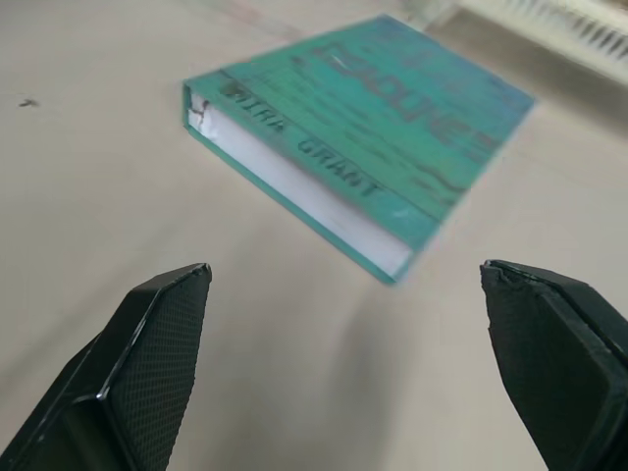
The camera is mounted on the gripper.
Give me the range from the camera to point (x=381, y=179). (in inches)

Around 8.5in.

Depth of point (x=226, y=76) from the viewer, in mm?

I'd say 237mm.

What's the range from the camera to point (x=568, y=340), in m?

Approximately 0.065m.

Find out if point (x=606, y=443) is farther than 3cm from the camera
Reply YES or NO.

YES

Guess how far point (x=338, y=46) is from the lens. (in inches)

12.0in.

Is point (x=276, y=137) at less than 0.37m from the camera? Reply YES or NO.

YES

